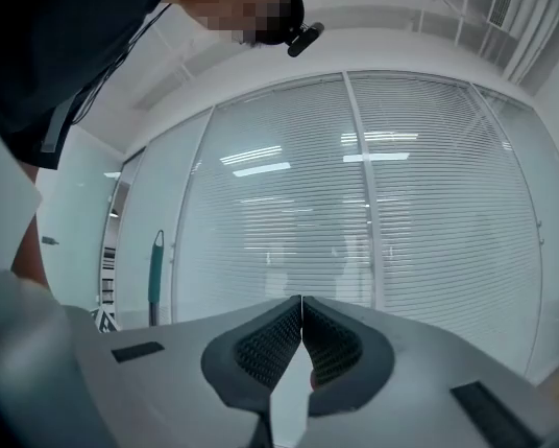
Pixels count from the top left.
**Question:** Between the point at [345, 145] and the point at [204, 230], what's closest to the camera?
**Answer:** point at [345, 145]

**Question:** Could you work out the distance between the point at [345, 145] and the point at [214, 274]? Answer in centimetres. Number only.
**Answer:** 88.8

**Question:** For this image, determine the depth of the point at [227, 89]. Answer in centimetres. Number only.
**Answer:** 117.1

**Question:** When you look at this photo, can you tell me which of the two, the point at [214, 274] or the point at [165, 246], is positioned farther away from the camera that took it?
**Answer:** point at [165, 246]

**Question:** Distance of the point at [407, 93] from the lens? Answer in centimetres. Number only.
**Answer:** 60.1

